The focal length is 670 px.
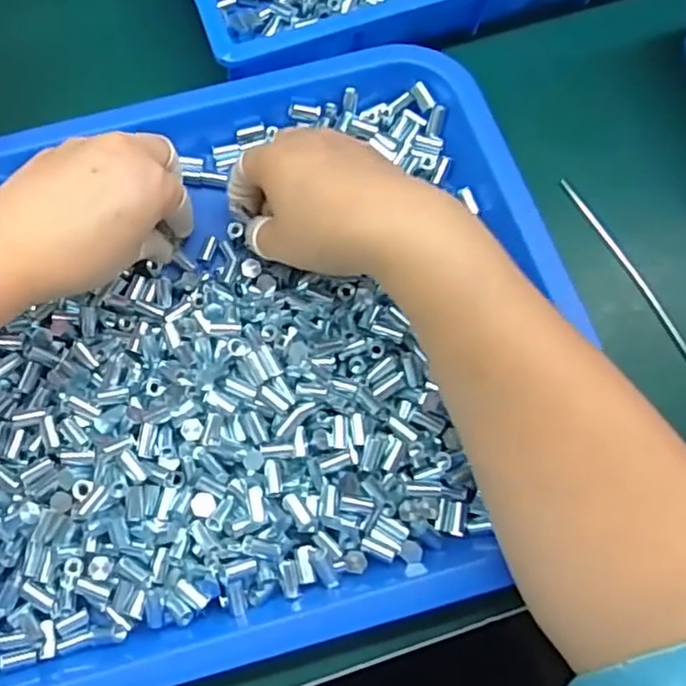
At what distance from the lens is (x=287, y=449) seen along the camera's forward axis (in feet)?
1.081

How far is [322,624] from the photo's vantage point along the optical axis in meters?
0.312

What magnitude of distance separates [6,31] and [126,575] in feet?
1.203

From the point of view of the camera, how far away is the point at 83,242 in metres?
0.278

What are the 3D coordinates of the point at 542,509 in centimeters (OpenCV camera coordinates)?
(7.6, 6.7, 27.9)

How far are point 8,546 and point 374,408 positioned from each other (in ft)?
0.629

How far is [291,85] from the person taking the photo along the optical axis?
39.4cm

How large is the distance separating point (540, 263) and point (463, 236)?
0.103 meters

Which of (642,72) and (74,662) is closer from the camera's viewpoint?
(74,662)

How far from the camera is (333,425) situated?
13.27 inches

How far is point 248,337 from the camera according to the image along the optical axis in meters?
0.345

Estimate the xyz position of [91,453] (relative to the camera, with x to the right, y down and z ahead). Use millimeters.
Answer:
(-126, 55, 315)

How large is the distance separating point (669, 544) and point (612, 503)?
0.022 meters

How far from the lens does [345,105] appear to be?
0.408 meters

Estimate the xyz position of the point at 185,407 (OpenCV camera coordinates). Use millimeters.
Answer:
(-79, 32, 320)

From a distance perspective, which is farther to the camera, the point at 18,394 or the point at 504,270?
the point at 18,394

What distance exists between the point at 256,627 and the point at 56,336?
0.178 m

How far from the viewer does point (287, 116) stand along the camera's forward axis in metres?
0.402

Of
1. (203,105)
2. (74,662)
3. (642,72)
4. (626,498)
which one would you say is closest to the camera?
(626,498)

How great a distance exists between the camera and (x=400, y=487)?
345mm

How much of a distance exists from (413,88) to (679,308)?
21.0cm

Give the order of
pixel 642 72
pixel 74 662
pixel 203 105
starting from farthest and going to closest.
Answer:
pixel 642 72 → pixel 203 105 → pixel 74 662
